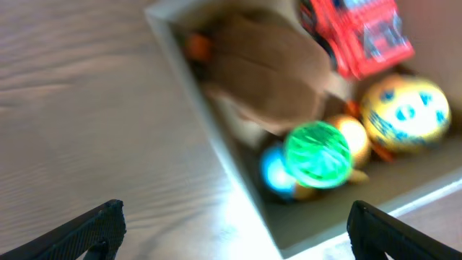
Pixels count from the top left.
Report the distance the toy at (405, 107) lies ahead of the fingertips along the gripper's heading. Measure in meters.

about 0.097 m

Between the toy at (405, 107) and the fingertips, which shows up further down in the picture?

the fingertips

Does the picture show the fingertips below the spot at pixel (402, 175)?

yes

